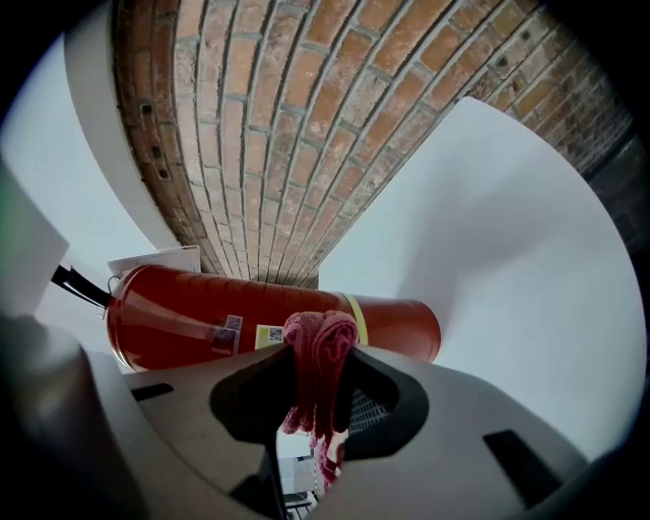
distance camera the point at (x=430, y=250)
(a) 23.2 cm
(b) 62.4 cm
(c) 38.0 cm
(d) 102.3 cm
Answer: (a)
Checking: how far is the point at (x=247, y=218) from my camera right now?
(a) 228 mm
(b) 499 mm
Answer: (b)
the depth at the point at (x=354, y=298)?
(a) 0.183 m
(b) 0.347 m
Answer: (a)
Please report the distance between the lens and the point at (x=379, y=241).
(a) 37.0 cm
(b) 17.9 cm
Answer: (a)
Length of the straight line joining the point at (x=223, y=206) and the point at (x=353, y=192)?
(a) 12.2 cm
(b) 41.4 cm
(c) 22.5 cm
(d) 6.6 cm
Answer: (b)
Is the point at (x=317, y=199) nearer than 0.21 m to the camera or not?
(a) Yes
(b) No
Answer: (b)
